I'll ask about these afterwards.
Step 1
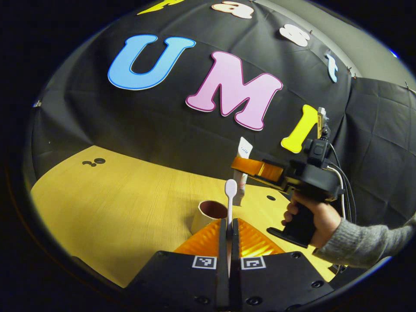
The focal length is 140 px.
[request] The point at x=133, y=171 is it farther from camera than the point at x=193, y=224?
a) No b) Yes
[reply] b
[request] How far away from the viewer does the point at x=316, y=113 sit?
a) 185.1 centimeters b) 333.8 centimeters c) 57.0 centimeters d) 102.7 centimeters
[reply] c
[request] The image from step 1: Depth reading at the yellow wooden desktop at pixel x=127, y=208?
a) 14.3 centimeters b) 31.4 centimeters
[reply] b
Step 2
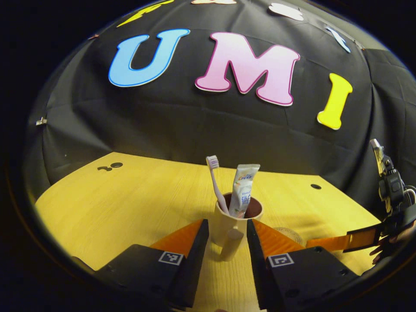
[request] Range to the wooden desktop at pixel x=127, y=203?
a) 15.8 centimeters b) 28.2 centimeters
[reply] b
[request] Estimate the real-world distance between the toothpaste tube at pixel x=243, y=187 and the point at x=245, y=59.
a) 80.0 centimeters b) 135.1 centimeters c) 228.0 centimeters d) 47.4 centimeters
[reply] d
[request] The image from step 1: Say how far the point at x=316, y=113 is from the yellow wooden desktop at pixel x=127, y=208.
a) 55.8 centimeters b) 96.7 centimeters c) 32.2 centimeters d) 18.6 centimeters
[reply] b
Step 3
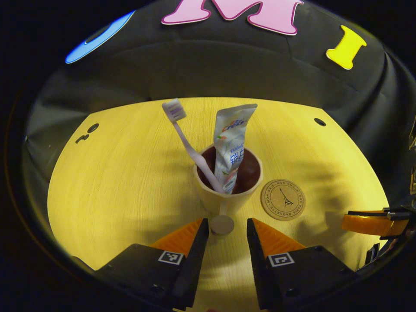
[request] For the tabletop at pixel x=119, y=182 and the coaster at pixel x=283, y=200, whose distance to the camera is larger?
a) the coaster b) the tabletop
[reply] b
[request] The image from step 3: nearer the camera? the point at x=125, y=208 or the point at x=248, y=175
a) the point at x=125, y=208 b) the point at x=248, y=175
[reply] b
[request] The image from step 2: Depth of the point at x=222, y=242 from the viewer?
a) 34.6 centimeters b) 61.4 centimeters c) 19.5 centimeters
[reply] c
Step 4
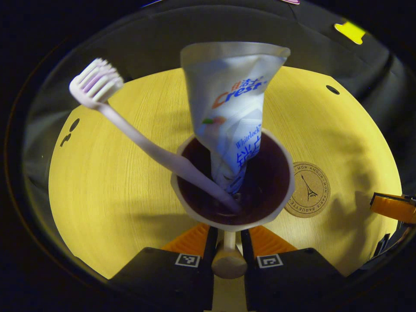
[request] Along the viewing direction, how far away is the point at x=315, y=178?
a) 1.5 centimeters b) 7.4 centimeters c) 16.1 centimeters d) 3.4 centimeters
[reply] c
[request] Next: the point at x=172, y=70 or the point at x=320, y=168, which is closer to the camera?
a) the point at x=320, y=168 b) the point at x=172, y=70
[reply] a
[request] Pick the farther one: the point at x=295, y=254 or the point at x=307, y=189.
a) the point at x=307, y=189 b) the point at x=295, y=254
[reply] a
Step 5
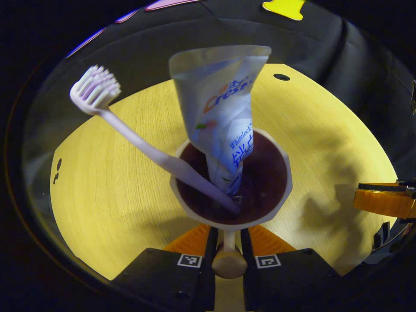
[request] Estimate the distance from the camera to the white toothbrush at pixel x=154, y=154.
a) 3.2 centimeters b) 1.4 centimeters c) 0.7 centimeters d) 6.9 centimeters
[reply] d
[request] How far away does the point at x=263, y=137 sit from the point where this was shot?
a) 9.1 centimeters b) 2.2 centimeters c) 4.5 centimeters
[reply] a
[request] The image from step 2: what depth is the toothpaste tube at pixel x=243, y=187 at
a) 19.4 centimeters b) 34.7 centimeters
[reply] a
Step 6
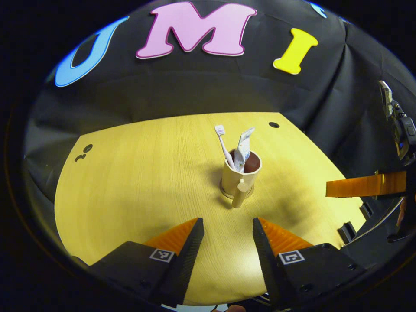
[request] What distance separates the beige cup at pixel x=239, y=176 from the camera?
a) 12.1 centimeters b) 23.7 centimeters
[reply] b
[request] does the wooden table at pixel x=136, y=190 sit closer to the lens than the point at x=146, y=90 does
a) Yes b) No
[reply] a
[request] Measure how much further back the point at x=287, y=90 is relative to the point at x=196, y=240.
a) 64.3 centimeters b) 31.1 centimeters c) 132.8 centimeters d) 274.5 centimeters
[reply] b
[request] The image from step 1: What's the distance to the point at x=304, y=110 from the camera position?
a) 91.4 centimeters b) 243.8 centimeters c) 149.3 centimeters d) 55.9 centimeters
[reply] d
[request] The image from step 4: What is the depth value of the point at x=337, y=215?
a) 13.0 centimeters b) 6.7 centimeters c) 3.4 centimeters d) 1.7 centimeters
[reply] a
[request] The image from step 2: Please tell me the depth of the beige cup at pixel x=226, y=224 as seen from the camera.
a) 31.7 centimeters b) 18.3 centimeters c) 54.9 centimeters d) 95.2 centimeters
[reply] b
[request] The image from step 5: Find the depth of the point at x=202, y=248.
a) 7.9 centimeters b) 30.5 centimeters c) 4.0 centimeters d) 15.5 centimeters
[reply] a
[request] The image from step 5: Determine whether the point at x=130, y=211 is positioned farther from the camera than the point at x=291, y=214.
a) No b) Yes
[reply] b
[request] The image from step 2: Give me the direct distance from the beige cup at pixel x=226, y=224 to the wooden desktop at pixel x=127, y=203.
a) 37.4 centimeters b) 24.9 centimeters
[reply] b
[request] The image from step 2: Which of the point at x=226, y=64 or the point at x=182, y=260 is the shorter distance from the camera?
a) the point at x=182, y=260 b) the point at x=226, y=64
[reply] a
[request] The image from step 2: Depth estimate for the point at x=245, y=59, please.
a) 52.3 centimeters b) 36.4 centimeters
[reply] b
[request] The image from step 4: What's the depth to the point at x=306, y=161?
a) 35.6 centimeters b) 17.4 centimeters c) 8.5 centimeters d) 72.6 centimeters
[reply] b
